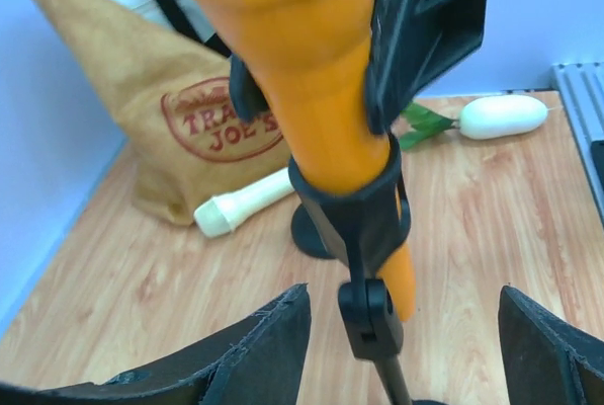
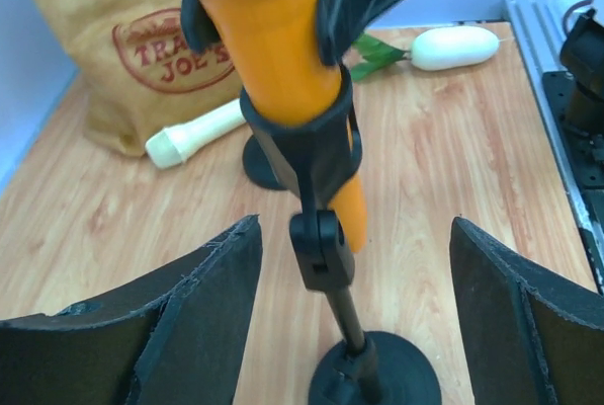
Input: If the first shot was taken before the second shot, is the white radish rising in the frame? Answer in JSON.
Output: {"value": "yes"}
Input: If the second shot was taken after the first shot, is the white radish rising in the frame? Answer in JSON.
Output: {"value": "yes"}
